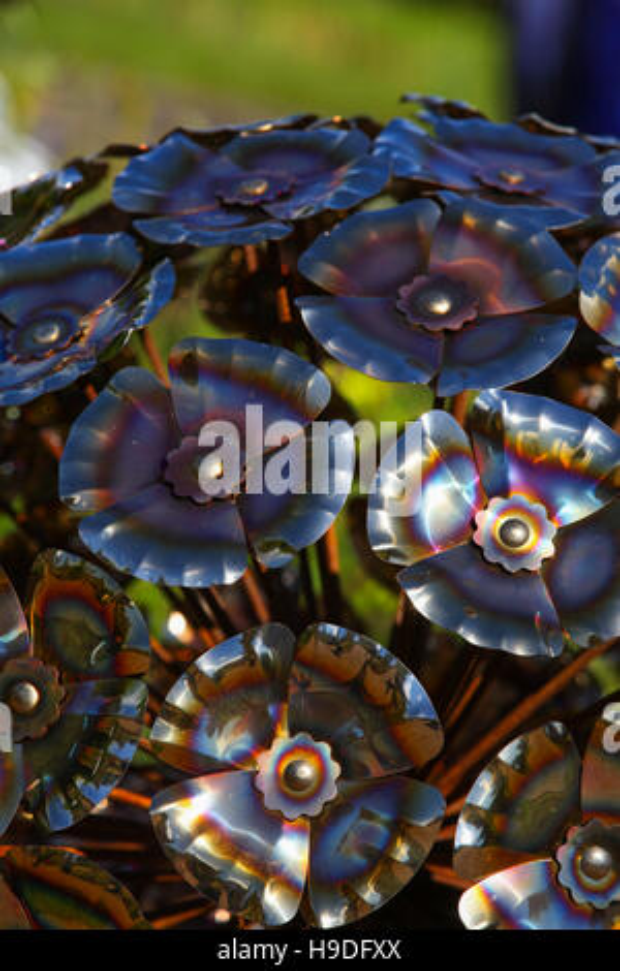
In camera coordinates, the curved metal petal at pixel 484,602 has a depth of 62.8 centimetres.
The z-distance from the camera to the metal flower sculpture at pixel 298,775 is 63.2 centimetres.
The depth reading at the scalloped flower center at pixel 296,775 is 63.2 centimetres.
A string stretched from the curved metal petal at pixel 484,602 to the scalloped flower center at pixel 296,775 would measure 8.6 centimetres.
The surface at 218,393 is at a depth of 67.0 centimetres.
